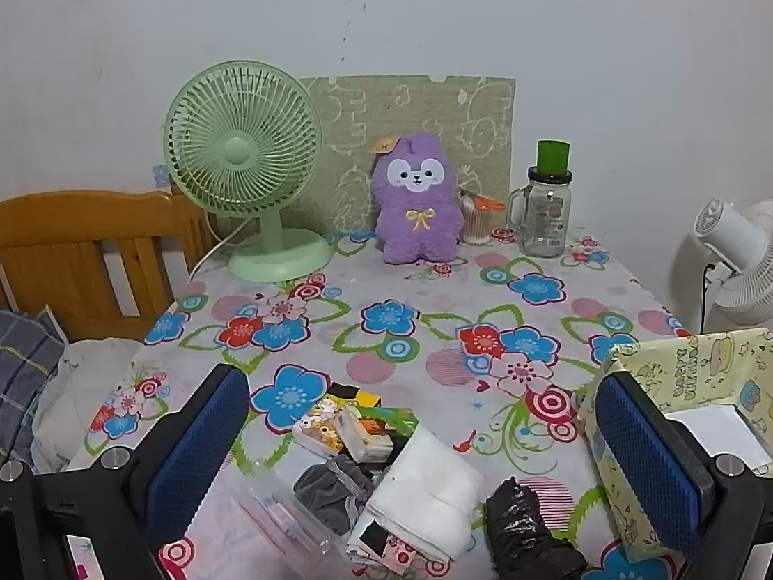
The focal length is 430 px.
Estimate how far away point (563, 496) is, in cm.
29.0
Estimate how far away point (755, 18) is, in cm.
66.7
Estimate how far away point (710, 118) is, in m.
0.764
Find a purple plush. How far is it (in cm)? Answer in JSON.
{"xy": [416, 199], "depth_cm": 66.1}
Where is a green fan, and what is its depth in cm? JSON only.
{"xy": [245, 164], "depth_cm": 50.0}
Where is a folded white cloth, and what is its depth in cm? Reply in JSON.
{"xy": [425, 491], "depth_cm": 25.8}
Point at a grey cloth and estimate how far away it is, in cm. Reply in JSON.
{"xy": [333, 484], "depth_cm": 27.4}
